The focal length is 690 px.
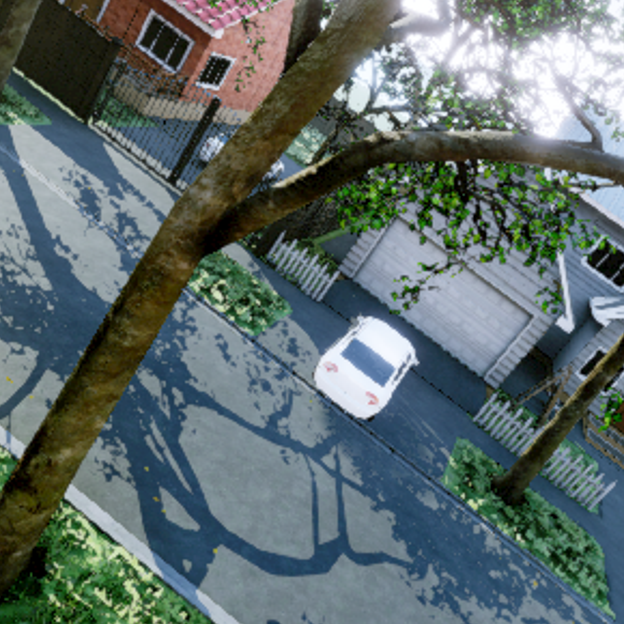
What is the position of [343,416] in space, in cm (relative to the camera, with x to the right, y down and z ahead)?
(73, 234, 1535)

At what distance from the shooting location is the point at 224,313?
16.0 m

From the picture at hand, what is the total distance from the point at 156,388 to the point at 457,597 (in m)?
6.52

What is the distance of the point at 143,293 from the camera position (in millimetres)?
5973

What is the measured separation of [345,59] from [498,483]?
1332cm

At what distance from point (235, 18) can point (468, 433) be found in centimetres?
1663

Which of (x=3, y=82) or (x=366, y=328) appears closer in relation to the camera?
(x=366, y=328)

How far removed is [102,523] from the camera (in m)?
9.19

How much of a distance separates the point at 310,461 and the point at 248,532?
2740mm

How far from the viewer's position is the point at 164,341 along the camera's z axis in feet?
45.1

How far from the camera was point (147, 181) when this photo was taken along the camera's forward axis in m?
19.8

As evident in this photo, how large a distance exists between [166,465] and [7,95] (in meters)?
13.2

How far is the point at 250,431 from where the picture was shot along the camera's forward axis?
42.1 feet

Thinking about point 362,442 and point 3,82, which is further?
point 3,82

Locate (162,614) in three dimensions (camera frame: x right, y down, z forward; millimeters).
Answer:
(-1823, 3733, 8590)

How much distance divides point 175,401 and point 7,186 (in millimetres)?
6713

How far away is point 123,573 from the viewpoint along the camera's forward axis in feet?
28.5

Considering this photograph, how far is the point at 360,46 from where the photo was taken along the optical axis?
16.6 ft

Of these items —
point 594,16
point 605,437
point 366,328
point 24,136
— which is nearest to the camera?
point 594,16

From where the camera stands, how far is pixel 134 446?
10793 mm

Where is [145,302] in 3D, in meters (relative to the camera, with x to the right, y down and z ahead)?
(-1.42, -0.08, 6.00)

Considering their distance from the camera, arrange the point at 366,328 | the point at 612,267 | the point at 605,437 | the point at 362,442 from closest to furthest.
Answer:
the point at 362,442
the point at 366,328
the point at 605,437
the point at 612,267

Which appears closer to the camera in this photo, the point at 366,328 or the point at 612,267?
the point at 366,328
